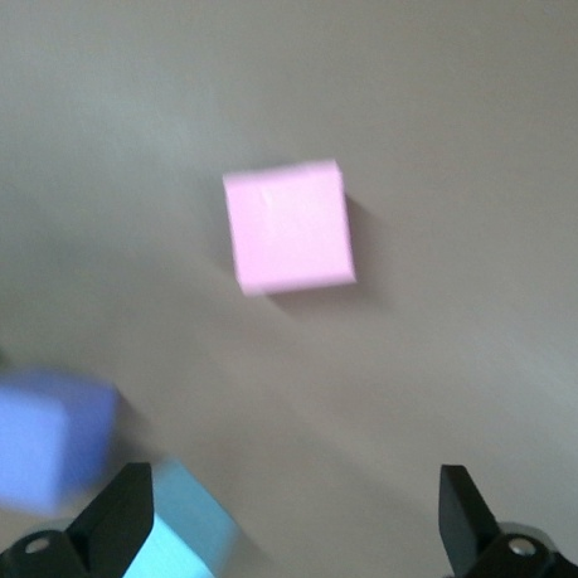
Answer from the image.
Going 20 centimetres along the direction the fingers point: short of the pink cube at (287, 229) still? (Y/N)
N
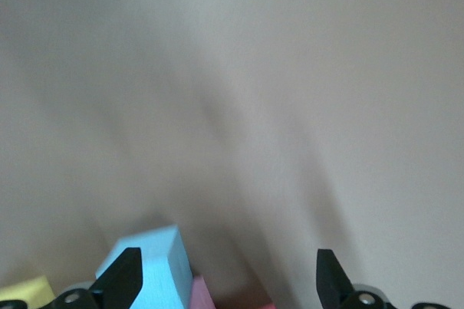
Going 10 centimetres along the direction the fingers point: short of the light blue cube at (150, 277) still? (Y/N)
N
